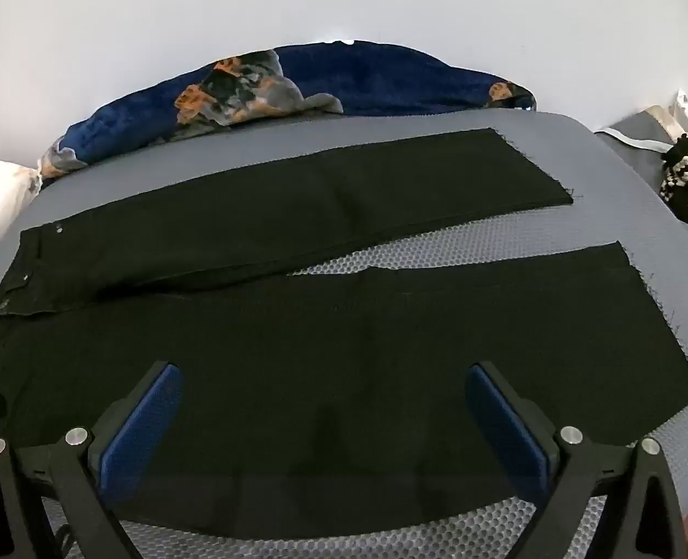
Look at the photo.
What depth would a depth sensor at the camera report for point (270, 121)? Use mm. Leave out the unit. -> 525
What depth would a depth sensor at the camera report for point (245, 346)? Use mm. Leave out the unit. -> 239
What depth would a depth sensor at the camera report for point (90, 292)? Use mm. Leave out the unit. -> 277
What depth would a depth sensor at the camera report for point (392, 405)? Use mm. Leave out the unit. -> 194
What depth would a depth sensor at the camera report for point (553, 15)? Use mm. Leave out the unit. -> 421
